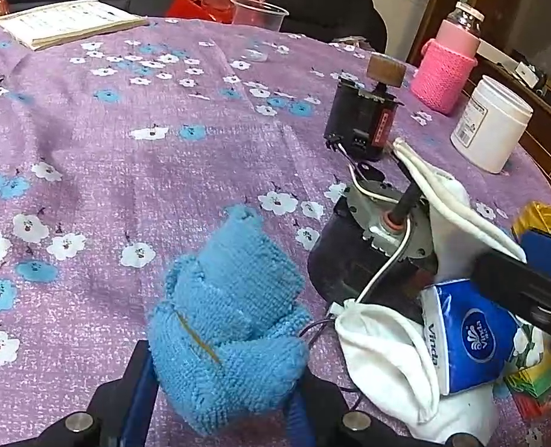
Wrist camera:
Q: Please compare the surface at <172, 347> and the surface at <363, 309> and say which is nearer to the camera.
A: surface at <172, 347>
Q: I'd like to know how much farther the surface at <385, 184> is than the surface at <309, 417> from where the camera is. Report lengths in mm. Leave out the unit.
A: 124
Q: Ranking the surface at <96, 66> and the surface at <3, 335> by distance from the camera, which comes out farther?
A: surface at <96, 66>
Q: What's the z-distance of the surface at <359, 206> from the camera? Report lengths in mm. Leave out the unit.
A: 184
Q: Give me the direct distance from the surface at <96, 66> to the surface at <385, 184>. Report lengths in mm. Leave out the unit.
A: 333
